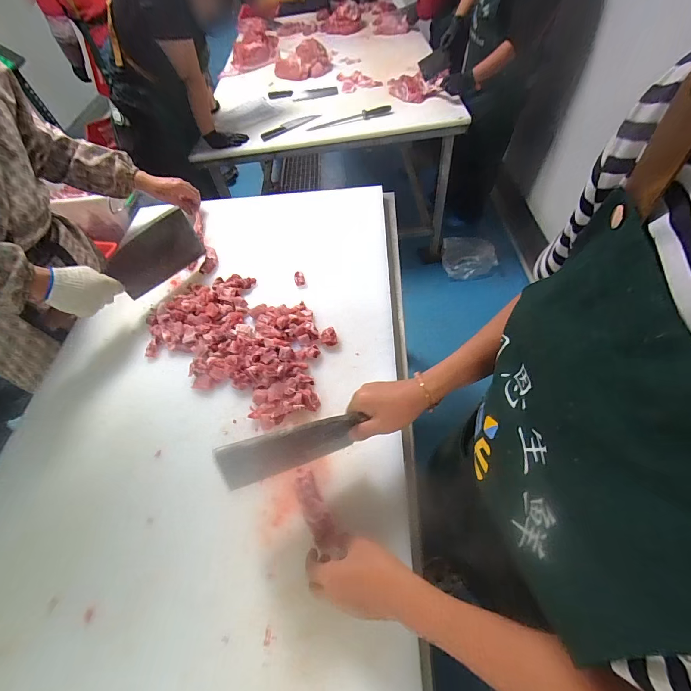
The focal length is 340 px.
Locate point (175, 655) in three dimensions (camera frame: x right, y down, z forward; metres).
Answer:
(-0.234, 0.426, 0.474)

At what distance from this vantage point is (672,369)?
16.9 centimetres

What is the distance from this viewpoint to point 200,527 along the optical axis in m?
0.568

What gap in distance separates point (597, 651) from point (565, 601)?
2.5 centimetres

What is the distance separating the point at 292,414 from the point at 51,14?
6.651 feet

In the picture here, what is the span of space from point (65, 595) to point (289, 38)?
7.279ft

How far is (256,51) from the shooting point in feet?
5.347

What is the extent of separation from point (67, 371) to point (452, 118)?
59.20 inches

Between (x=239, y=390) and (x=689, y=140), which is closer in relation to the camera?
(x=689, y=140)

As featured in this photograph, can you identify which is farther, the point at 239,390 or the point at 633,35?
the point at 633,35

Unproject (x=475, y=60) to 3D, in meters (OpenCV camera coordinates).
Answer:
(0.484, -1.058, 1.277)

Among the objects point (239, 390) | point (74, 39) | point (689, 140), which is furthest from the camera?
point (74, 39)

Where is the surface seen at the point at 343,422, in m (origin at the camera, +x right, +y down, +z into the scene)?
(-0.003, 0.111, 0.496)

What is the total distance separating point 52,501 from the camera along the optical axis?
1.913ft

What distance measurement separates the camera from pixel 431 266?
5.967ft

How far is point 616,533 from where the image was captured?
7.56 inches

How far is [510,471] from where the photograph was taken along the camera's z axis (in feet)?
0.913

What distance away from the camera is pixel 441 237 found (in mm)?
1852

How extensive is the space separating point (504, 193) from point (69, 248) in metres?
1.837

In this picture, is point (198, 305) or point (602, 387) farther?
point (198, 305)

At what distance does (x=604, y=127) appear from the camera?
50.78 inches

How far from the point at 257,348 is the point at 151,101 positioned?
1.030 m

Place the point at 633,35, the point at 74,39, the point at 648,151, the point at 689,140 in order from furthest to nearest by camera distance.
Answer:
the point at 74,39, the point at 633,35, the point at 648,151, the point at 689,140
